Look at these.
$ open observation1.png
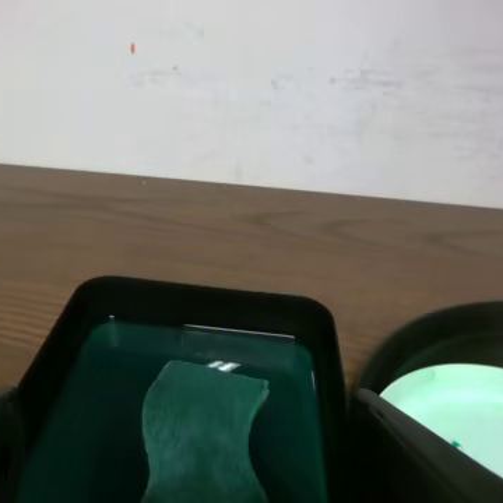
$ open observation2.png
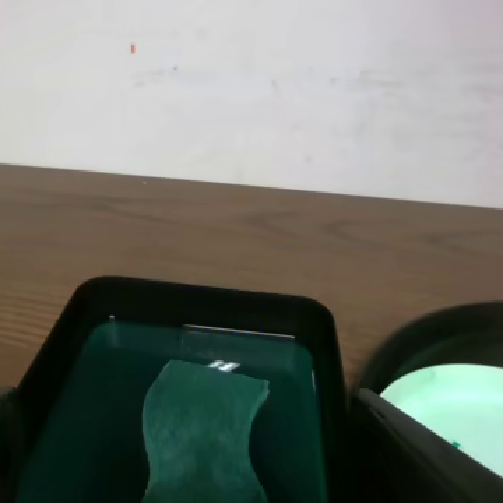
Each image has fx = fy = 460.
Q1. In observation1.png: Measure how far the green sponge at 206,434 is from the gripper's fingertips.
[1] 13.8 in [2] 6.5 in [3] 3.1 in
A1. [2]

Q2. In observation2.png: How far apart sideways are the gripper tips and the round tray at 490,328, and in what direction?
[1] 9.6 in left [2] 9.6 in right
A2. [2]

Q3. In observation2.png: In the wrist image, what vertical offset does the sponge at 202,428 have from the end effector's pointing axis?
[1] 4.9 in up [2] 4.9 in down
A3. [2]

